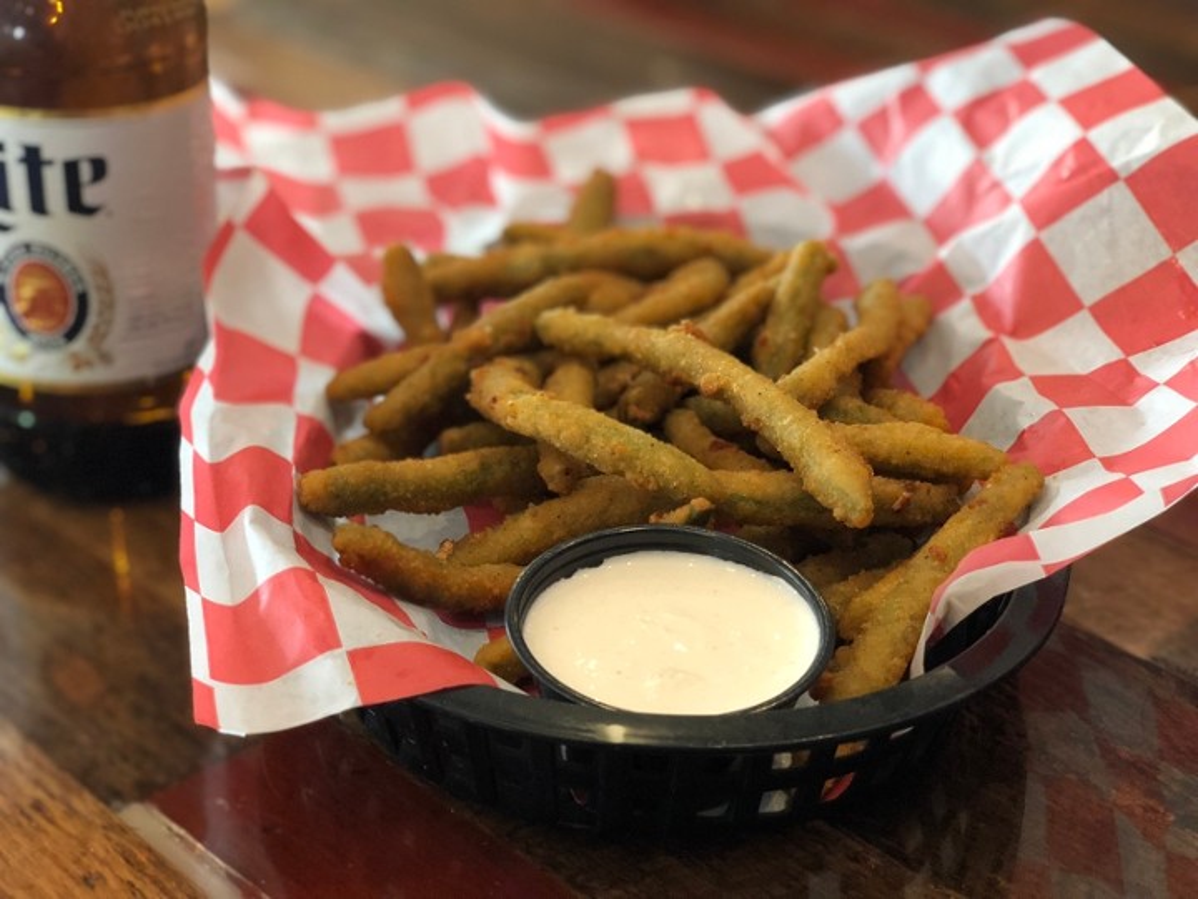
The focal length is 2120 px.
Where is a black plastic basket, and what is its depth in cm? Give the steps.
Location: (707, 749)
Edges: (413, 769), (1042, 645)
Size in the image = √((1042 − 413)² + (769 − 645)²) = 641 px
True size ≈ 13.0 cm
Depth = focal length × true size / size in the image = 2120 × 13.0 / 641 = 43.0 cm
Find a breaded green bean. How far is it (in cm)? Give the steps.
Location: (589, 257)
Edges: (430, 277), (766, 250)
Size in the image = √((766 − 430)² + (277 − 250)²) = 337 px
True size ≈ 9.4 cm
Depth = focal length × true size / size in the image = 2120 × 9.4 / 337 = 59.1 cm
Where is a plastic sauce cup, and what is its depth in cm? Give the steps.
Location: (669, 621)
Edges: (506, 611), (832, 635)
Size in the image = √((832 − 506)² + (635 − 611)²) = 327 px
True size ≈ 7.0 cm
Depth = focal length × true size / size in the image = 2120 × 7.0 / 327 = 45.4 cm
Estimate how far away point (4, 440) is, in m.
0.601
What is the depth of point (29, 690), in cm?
52.7
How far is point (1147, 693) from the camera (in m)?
0.497
